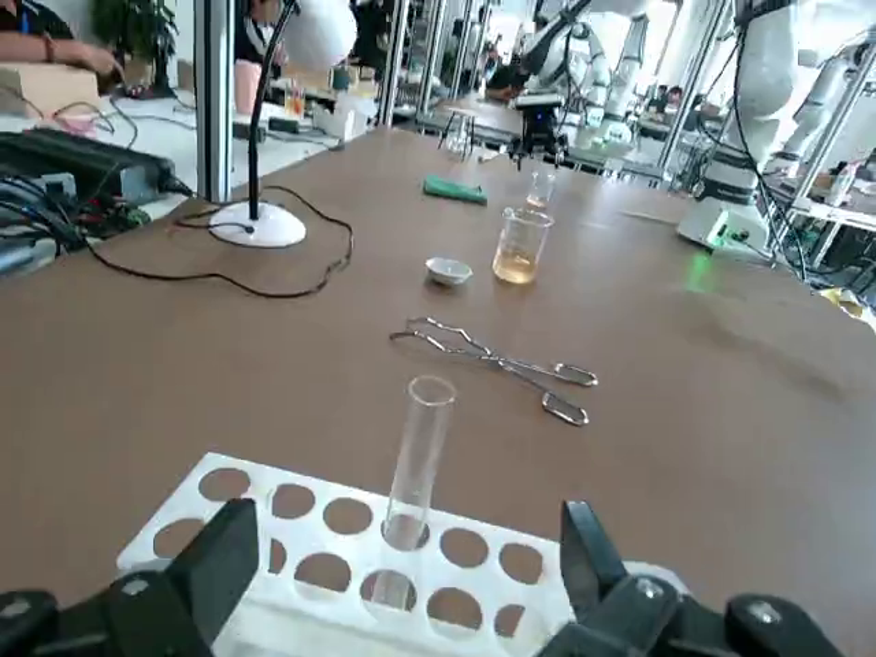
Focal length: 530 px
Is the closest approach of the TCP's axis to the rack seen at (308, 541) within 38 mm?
no
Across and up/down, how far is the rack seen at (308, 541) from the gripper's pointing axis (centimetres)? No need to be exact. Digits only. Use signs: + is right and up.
(-5, -5)
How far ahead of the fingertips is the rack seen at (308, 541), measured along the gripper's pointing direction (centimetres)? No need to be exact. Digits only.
7
